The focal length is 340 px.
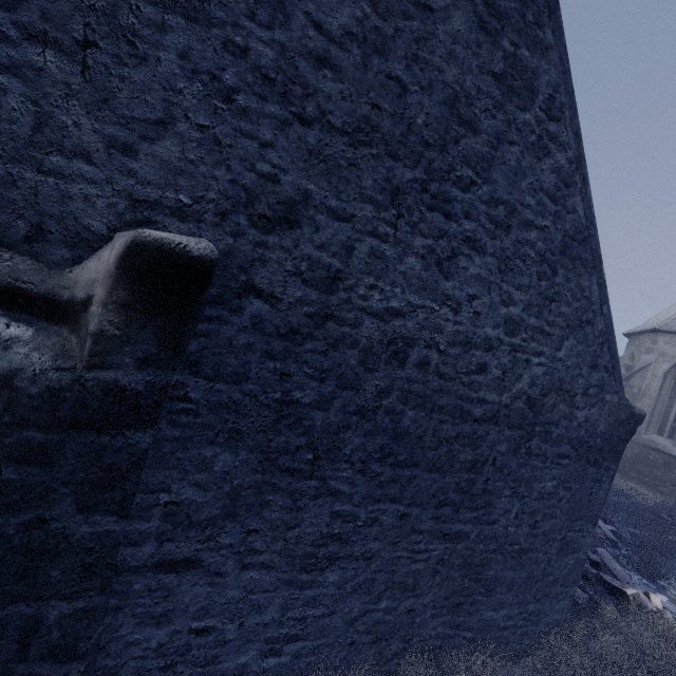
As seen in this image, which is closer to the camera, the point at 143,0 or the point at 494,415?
the point at 143,0

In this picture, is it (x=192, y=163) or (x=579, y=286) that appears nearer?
(x=192, y=163)

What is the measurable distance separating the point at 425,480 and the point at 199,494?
6.15 feet

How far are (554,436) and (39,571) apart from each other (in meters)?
4.30

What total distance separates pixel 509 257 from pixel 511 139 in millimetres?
927

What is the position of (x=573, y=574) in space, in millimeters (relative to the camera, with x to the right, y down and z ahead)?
(2931, 2944, 4215)

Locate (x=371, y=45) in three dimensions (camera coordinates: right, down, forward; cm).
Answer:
(21, -186, 215)

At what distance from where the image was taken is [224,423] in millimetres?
2197

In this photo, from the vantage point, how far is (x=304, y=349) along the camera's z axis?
2332 mm

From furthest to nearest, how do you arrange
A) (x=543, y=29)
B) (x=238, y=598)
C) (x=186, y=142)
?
(x=543, y=29) → (x=238, y=598) → (x=186, y=142)

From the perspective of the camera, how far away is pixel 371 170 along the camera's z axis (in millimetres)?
2293

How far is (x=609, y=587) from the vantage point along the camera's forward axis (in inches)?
219

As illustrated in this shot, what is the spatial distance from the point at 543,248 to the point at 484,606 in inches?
147

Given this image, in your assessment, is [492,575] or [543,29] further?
[492,575]

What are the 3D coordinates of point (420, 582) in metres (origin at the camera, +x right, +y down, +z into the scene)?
(0.78, 2.31, 3.20)

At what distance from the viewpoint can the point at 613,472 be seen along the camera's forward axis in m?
4.29

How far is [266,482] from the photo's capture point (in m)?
2.39

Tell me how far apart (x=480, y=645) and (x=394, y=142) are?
16.4 ft

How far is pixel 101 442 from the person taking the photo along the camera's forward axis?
1.70 meters

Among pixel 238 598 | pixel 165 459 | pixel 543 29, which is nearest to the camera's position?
pixel 165 459

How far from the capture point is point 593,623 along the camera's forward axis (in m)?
4.80

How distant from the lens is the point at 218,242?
6.53ft

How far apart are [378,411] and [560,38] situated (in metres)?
3.42
